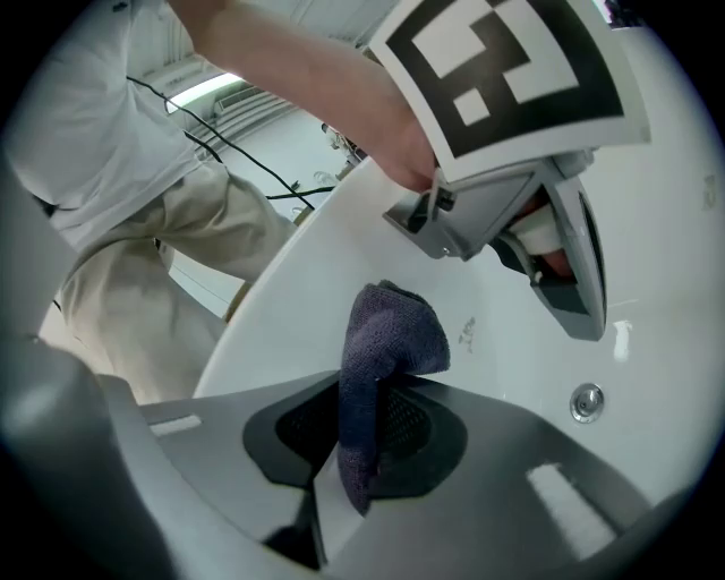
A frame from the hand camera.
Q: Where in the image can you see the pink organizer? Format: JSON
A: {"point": null}
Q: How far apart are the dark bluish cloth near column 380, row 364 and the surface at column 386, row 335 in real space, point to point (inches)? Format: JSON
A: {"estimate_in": 0.6}
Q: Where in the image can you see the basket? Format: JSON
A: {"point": null}
